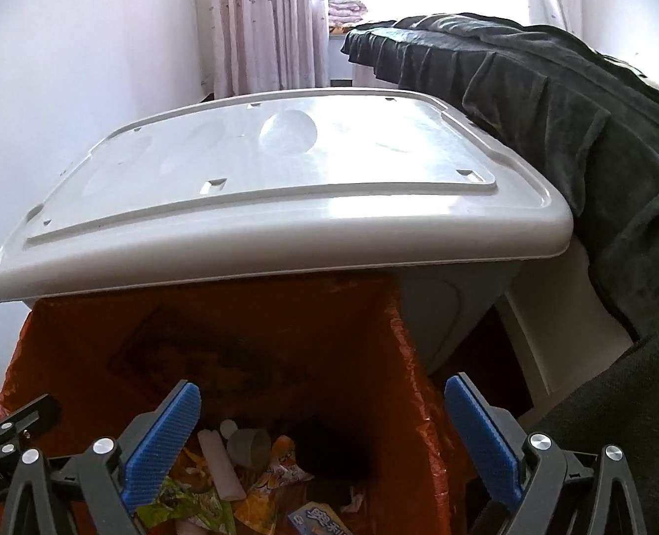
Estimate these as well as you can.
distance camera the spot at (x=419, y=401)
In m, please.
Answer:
0.157m
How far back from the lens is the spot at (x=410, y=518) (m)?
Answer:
0.143m
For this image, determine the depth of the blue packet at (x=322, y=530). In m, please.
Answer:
0.270m
